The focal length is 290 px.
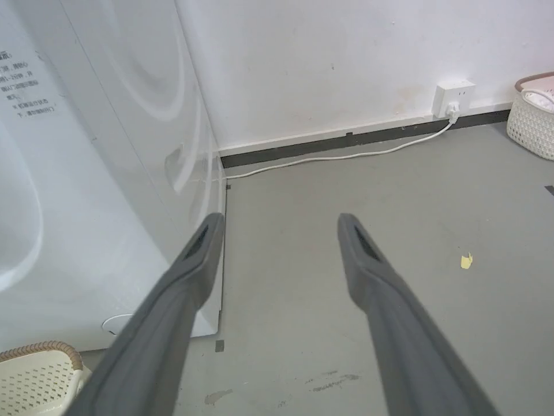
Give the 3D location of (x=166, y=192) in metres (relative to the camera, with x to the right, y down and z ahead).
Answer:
(-0.144, -0.020, 0.365)

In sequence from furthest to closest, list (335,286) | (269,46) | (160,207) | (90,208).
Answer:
(269,46) > (335,286) > (160,207) > (90,208)

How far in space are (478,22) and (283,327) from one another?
2.818ft

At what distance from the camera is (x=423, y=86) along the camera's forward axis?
0.781 m

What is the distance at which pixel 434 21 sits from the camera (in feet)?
2.215

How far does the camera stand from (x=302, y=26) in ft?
2.150

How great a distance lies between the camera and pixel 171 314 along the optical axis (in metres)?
0.069

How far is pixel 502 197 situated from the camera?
26.19 inches

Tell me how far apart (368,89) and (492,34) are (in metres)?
0.337

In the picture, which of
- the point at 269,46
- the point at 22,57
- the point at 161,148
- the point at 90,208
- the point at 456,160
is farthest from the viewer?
the point at 456,160

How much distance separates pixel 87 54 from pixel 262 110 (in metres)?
0.588

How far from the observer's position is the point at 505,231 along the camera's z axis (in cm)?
60.0

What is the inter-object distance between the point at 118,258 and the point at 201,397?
28.8cm

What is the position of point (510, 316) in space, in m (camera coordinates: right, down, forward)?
(0.403, 0.187, 0.481)

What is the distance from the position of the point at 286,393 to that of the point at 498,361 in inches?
13.28

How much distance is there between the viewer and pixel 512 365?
1.407ft

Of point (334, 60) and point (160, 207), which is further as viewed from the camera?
point (334, 60)

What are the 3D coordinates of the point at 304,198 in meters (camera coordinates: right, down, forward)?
(0.072, -0.027, 0.752)

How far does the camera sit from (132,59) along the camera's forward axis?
1.046 feet

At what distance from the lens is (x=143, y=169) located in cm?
30.8

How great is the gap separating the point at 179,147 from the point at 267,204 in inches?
13.53

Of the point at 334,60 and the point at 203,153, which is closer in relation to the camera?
the point at 203,153

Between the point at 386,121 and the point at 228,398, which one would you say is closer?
the point at 228,398
